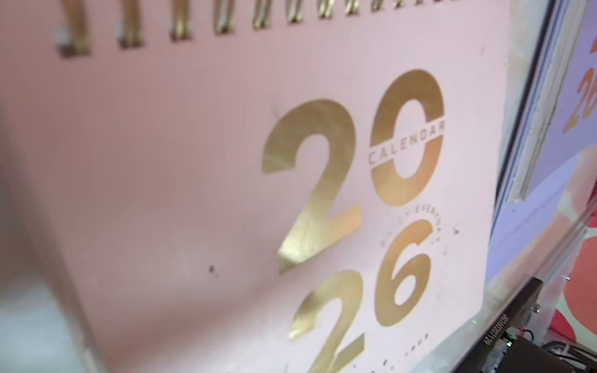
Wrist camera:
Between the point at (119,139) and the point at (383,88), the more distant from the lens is the point at (383,88).
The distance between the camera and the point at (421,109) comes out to 11.1 cm.
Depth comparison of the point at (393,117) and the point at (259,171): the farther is the point at (393,117).
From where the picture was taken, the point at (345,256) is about 11.1 cm away.
